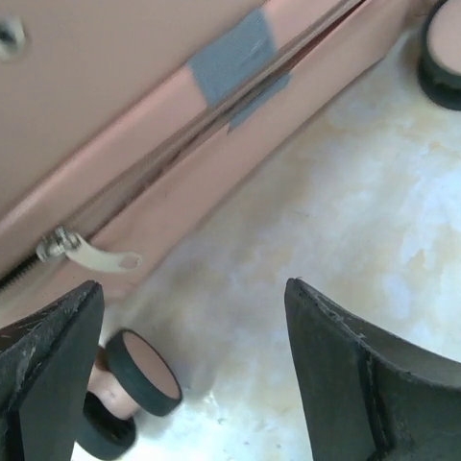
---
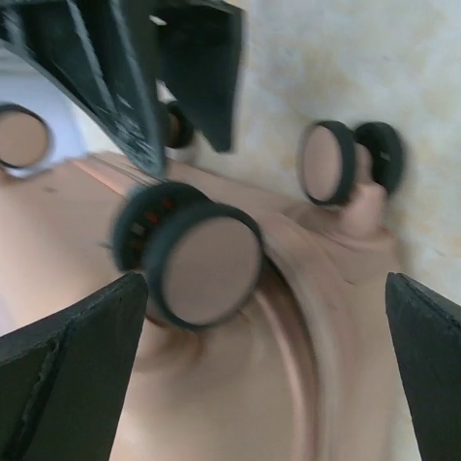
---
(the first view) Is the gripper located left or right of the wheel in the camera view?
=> Right
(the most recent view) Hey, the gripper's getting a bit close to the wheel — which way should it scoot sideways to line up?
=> Left
